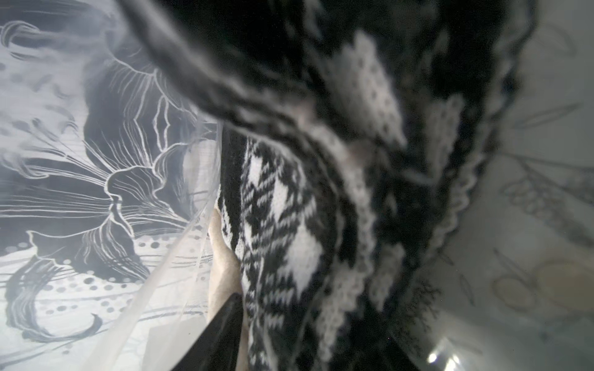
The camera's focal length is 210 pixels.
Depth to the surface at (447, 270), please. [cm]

Depth: 7 centimeters.

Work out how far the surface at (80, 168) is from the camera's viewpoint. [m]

0.38 meters from the camera.

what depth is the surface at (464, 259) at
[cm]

Estimated at 7 centimeters.

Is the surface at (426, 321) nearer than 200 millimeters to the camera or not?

Yes

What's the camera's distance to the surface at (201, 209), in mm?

About 484 millimeters.

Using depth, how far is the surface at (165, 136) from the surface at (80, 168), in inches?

They're about 6 inches apart.

